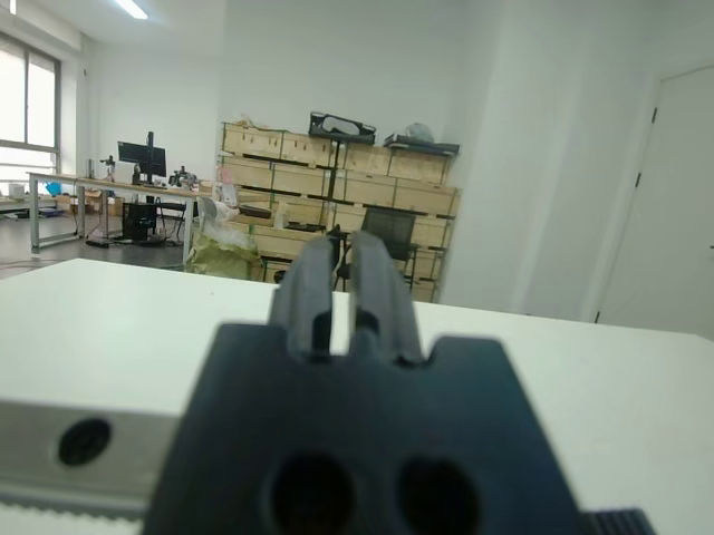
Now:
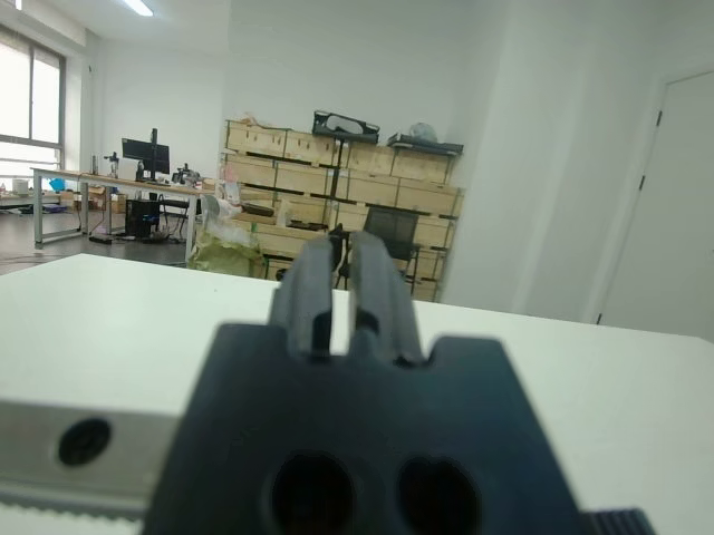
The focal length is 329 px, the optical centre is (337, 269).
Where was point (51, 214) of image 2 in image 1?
[48, 218]
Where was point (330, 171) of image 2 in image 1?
[327, 172]
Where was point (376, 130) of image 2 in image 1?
[373, 131]
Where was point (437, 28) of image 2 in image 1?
[432, 29]
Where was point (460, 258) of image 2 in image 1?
[457, 257]
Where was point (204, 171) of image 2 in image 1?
[201, 173]
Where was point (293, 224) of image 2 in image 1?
[291, 226]
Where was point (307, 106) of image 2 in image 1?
[303, 107]
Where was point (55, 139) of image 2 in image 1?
[51, 143]
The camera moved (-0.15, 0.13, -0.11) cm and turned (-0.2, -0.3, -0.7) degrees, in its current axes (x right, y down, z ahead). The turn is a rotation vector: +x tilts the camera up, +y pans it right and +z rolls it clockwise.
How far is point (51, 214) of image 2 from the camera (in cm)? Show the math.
Same point in image 1: (48, 218)
Lens distortion: small
Corrected for the turn = (48, 218) rotated by (0.2, 0.3, 0.7) degrees = (52, 214)
Disparity in x = 52 − 51 = 1 px, too small to triangulate
Depth ≈ 436.1 cm
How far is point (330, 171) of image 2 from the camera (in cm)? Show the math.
Same point in image 1: (327, 172)
Lens distortion: small
Corrected for the turn = (327, 172) rotated by (0.2, 0.3, 0.7) degrees = (330, 171)
Disparity in x = 330 − 330 = 0 px, too small to triangulate
Depth ≈ 277.5 cm
